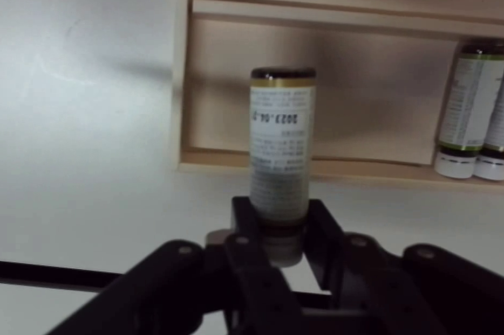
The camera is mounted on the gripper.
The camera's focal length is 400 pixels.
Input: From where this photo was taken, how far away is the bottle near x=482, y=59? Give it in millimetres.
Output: Around 221 millimetres.
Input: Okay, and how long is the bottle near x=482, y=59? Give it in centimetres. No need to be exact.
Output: I make the bottle near x=482, y=59 about 8 centimetres.
